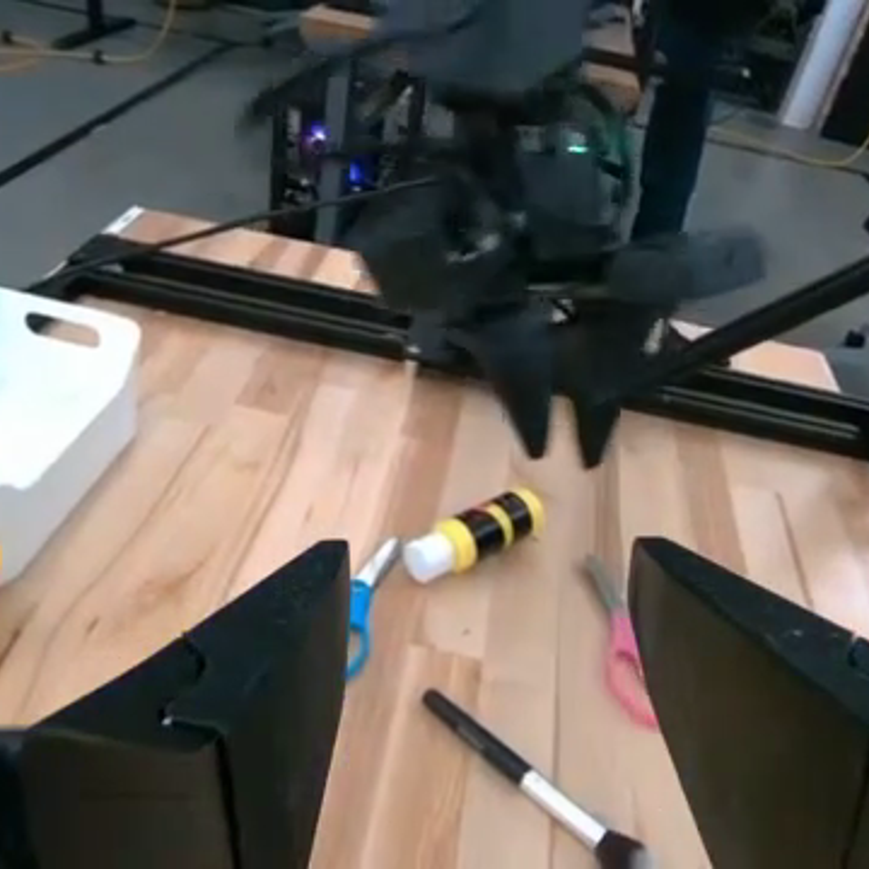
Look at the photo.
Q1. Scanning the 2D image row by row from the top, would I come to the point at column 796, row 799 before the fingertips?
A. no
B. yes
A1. A. no

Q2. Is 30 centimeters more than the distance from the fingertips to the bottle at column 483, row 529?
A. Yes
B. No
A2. B. No

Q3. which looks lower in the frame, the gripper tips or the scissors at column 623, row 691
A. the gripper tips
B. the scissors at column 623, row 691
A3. B. the scissors at column 623, row 691

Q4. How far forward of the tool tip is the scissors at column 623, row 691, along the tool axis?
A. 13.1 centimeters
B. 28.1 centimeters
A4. B. 28.1 centimeters

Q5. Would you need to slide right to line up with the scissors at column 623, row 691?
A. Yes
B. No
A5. A. Yes

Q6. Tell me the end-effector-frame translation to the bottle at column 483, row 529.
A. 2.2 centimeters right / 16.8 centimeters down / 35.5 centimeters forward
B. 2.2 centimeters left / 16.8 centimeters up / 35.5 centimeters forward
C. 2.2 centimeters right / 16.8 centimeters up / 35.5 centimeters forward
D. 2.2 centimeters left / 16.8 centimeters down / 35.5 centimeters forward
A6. A. 2.2 centimeters right / 16.8 centimeters down / 35.5 centimeters forward

